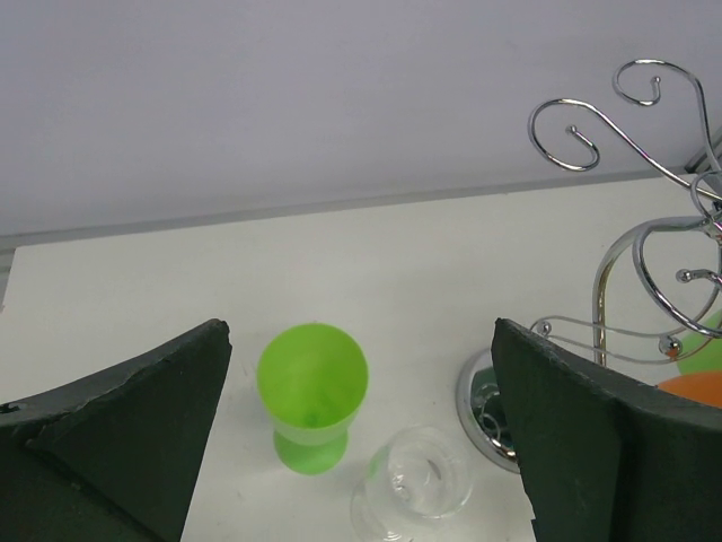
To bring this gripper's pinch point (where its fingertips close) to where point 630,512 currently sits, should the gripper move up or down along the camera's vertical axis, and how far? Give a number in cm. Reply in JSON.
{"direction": "down", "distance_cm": 2.1}

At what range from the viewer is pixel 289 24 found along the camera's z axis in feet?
1.494

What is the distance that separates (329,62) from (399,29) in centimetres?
8.6

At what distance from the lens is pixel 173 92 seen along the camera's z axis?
482 mm

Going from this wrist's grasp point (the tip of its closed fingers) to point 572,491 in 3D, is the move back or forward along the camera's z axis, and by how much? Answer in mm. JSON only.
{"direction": "back", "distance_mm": 58}

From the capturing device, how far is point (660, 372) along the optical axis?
0.550m

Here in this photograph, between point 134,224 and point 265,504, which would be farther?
point 134,224

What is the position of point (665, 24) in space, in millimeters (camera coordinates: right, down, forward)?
(396, -328, 572)

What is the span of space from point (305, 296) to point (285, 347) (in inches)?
8.22

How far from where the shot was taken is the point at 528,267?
0.628 metres

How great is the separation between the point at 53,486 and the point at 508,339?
113 mm

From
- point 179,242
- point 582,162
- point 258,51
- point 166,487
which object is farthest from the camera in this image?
point 582,162

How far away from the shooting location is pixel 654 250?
0.677 m

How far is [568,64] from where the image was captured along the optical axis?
58.5 cm

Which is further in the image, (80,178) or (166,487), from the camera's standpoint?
(80,178)

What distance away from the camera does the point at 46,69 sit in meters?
0.432

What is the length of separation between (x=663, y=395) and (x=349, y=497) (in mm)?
402

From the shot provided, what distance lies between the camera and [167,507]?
10.3 centimetres

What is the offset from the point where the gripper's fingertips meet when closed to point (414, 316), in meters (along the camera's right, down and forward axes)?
(0.067, 0.034, 0.409)

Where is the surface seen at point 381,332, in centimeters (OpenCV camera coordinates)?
(2.5, 6.9, 54.0)

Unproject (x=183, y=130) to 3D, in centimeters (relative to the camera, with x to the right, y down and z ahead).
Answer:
(-21.2, -17.2, 52.2)

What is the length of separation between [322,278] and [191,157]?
22.4cm

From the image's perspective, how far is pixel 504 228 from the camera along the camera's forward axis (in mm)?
668

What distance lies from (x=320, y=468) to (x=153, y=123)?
1.383ft

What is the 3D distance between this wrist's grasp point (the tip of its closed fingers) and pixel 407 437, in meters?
0.171

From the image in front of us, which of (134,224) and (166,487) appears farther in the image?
(134,224)

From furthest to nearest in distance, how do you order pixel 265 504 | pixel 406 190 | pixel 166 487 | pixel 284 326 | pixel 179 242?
pixel 406 190 > pixel 179 242 > pixel 284 326 > pixel 265 504 > pixel 166 487
